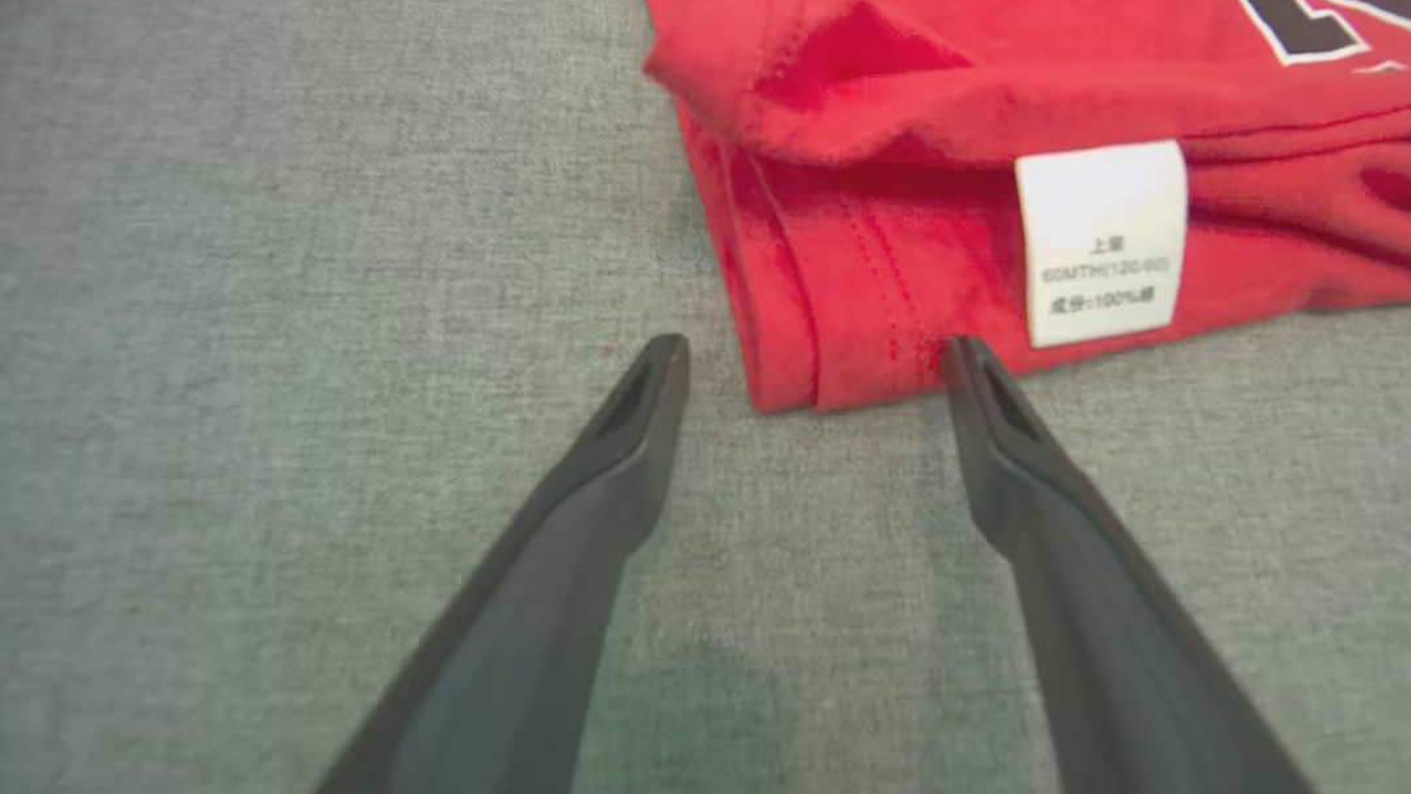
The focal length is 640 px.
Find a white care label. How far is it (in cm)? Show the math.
Location: (1100, 243)
Opposite edges: (1098, 149), (1114, 337)
Size in the image = √((1114 - 1098)² + (337 - 149)²) = 189 px
Physical size ≈ 3.1 cm
Distance from the camera = focal length · physical size / size in the image = 640 · 3.1 / 189 = 10.5 cm
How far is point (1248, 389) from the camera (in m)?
0.12
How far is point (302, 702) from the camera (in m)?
0.09
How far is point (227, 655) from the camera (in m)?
0.09
